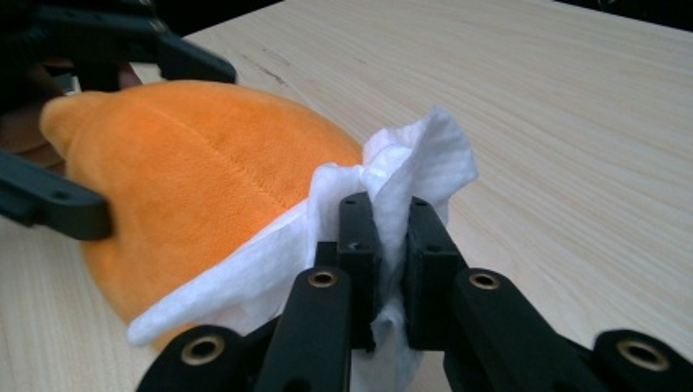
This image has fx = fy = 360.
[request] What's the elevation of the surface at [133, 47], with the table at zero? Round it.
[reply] Its height is 0.11 meters.
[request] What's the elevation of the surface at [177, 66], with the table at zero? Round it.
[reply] Its height is 0.10 meters.
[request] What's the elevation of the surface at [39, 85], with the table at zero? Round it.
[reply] It's 0.11 meters up.
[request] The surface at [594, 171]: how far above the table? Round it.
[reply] It's 0.00 meters up.
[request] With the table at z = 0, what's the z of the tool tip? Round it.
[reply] The tips are 0.09 meters up.
